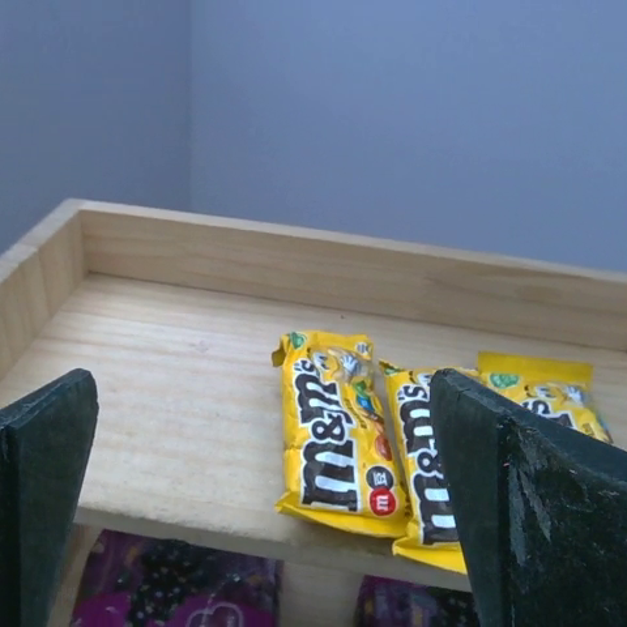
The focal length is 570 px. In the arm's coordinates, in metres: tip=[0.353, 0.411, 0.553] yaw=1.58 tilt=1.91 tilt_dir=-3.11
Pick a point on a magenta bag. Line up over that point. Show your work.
Magenta bag: pixel (156, 581)
Spot straight below the gripper: (243, 622)
Error right in the image: about -0.054 m
Error up in the image: about 0.104 m
Image right, in the arm's axes = (cos(yaw), sin(yaw)) = (cos(1.58), sin(1.58)) = (-0.009, 1.000)
Image up, in the arm's axes = (-sin(yaw), cos(yaw)) = (-1.000, -0.009)
Move = error right * image right + error up * image up = -0.054 * (-0.009, 1.000) + 0.104 * (-1.000, -0.009) = (-0.104, -0.055) m
Goal = tip + move = (0.353, 0.411) + (-0.104, -0.055) = (0.249, 0.356) m
Distance to move = sqrt((-0.104)^2 + (-0.055)^2) = 0.118 m
Lined up before moving (within 0.02 m)? 0.118 >= 0.02, so no
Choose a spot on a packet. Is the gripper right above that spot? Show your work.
Packet: pixel (345, 493)
Spot straight below the gripper: (243, 622)
Error right in the image: about 0.039 m
Error up in the image: about 0.045 m
Image right, in the arm's axes = (cos(yaw), sin(yaw)) = (cos(1.58), sin(1.58)) = (-0.009, 1.000)
Image up, in the arm's axes = (-sin(yaw), cos(yaw)) = (-1.000, -0.009)
Move = error right * image right + error up * image up = 0.039 * (-0.009, 1.000) + 0.045 * (-1.000, -0.009) = (-0.045, 0.039) m
Goal = tip + move = (0.353, 0.411) + (-0.045, 0.039) = (0.308, 0.450) m
Distance to move = sqrt((-0.045)^2 + 0.039^2) = 0.060 m
Lined up (within 0.02 m)? 0.060 >= 0.02, so no
